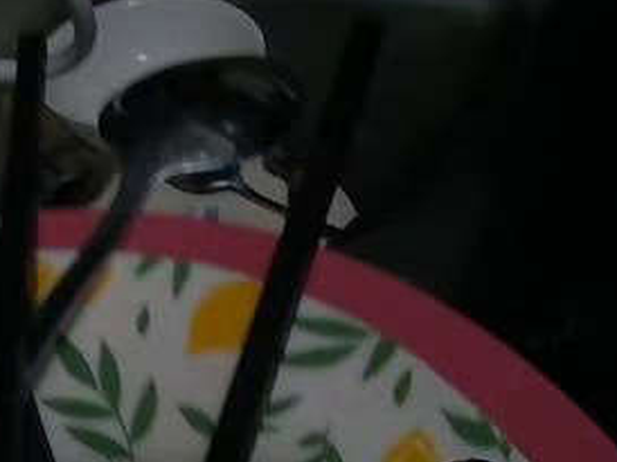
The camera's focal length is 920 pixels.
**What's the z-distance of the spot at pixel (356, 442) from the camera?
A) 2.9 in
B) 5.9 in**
B

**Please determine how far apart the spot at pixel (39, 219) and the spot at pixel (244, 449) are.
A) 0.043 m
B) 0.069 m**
B

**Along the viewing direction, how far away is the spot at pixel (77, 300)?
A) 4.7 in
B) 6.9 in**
B

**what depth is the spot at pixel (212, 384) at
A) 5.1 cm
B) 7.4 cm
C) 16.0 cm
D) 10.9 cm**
C

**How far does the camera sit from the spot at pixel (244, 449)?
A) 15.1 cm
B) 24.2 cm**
A

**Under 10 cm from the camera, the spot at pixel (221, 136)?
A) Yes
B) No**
B

